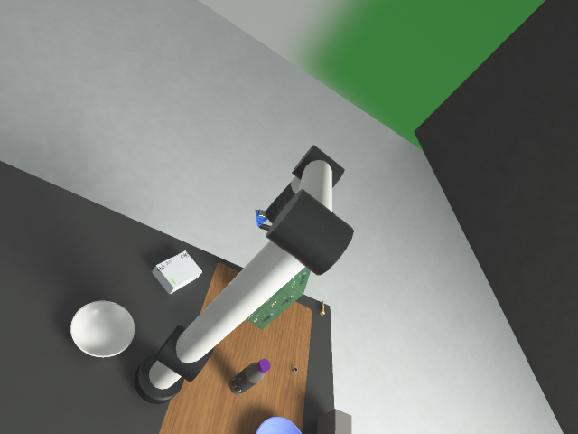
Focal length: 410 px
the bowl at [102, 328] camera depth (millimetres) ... 959
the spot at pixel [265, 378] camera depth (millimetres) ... 1129
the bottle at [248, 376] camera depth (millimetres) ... 995
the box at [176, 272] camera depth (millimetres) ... 1135
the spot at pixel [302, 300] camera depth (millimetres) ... 1400
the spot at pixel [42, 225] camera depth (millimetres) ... 1038
